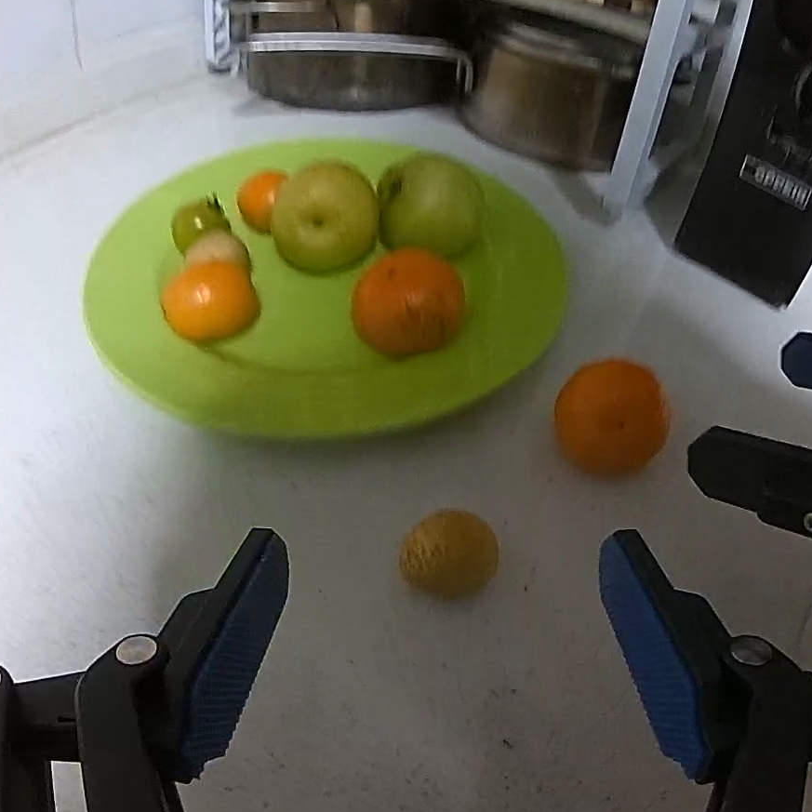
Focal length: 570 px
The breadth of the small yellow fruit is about 2.9 cm.
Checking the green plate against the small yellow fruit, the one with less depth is the small yellow fruit.
